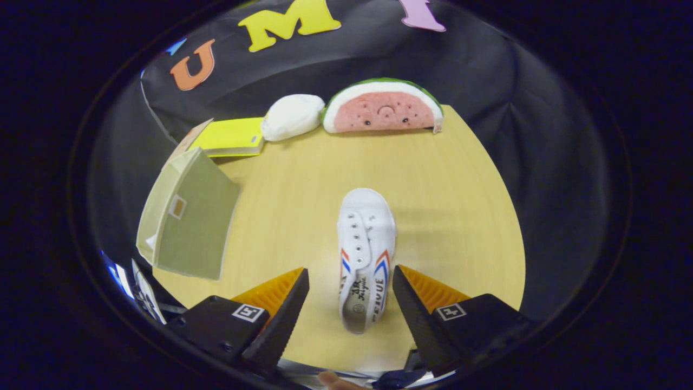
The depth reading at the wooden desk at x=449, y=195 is 291 mm.
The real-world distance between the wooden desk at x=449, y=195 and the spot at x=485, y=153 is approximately 220 mm.
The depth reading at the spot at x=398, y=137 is 398 mm.
